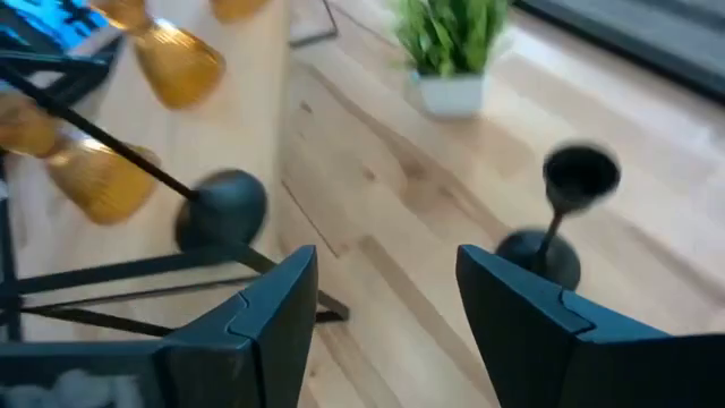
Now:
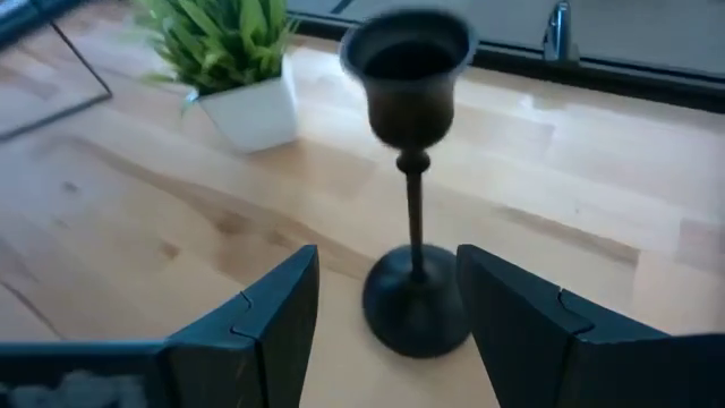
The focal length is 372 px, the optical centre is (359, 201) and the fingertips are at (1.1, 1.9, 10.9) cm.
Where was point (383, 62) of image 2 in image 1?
[565, 171]
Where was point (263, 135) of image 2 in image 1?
[451, 108]
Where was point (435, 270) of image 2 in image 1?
[555, 255]
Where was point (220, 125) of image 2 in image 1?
[423, 94]
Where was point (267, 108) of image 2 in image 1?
[464, 94]
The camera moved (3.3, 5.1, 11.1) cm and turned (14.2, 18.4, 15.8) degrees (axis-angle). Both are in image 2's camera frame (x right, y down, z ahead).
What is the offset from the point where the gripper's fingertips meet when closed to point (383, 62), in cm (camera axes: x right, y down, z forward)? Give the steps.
Same point in image 1: (565, 171)
Lens distortion: small
Without the rotation = (565, 171) rotated by (-14.2, -18.4, -15.8) degrees = (427, 228)
Disparity in y = 228 − 62 = 166 px
Pixels from centre = 228 − 201 = 27 px
Depth = (focal length × move down − pixels from centre × move ahead) ÷ disparity = (372 × 5.1 − 27 × 11.1) ÷ 166 = (1897.2 − 299.7) ÷ 166 = 1597.5 ÷ 166 = 9.6 cm
Right of the camera = (x − centre x) × depth ÷ focal length = (383 − 359) × 9.6 ÷ 372 = 0.6 cm
Down from the camera = (y − centre y) × depth ÷ focal length = (62 − 201) × 9.6 ÷ 372 = -3.6 cm
Offset = (right, down, depth) − fingertips = (0.6, -3.6, 9.6) − (1.1, 1.9, 10.9) = (-0.5, -5.5, -1.3) cm
Would closing now pinch that exact spot? no
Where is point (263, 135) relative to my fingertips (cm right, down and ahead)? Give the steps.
Same point in image 1: (451, 108)
Lens distortion: small
Without the rotation = (451, 108) rotated by (-14.2, -18.4, -15.8) degrees = (315, 198)
Disparity in y = 198 − 135 = 63 px
Pixels from centre = 198 − 201 = -3 px
Depth = (focal length × move down − pixels from centre × move ahead) ÷ disparity = (372 × 5.1 − (-3) × 11.1) ÷ 63 = (1897.2 − (-33.3)) ÷ 63 = 1930.5 ÷ 63 = 30.6 cm
Right of the camera = (x − centre x) × depth ÷ focal length = (263 − 359) × 30.6 ÷ 372 = -7.9 cm
Down from the camera = (y − centre y) × depth ÷ focal length = (135 − 201) × 30.6 ÷ 372 = -5.4 cm
Offset = (right, down, depth) − fingertips = (-7.9, -5.4, 30.6) − (1.1, 1.9, 10.9) = (-9.0, -7.3, 19.7) cm
Would closing now pinch that exact spot? no
